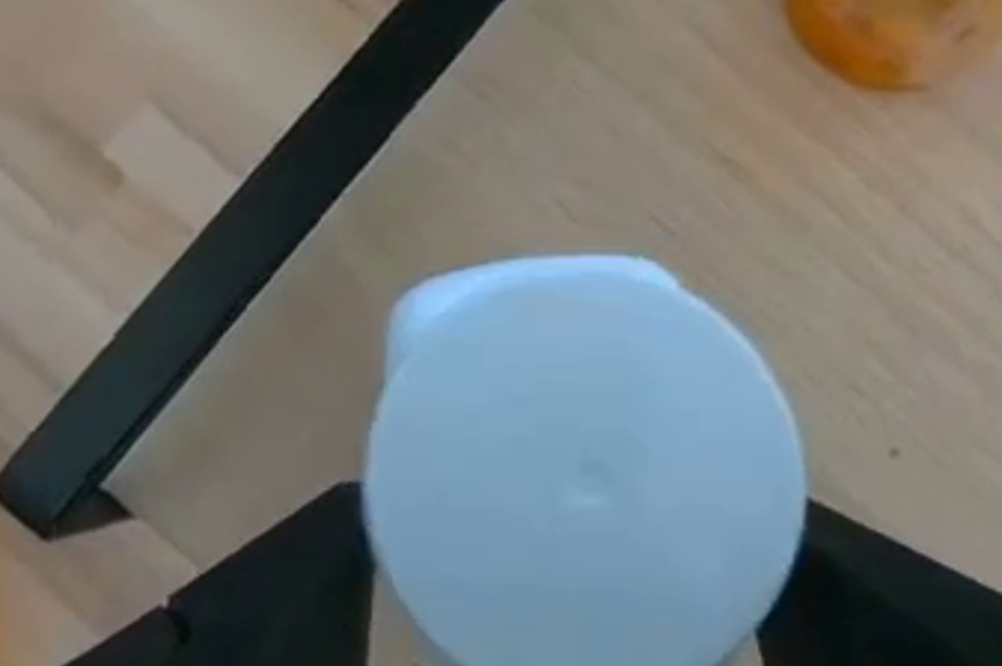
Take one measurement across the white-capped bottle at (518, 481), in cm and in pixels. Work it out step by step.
Actual size ≈ 3.8 cm
Edge pixels: (361, 481), (804, 481)
Size in the image = 804 − 361 = 443 px
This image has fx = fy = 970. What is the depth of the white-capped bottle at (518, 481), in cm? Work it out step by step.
Distance from the camera = focal length × actual size / size in the image = 970 × 3.8 / 443 = 8.3 cm
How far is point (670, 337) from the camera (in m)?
0.083
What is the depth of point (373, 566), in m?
0.097
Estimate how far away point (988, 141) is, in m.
0.180
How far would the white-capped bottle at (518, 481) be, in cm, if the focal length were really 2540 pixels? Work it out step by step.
Distance from the camera = focal length × actual size / size in the image = 2540 × 3.8 / 443 = 21.8 cm
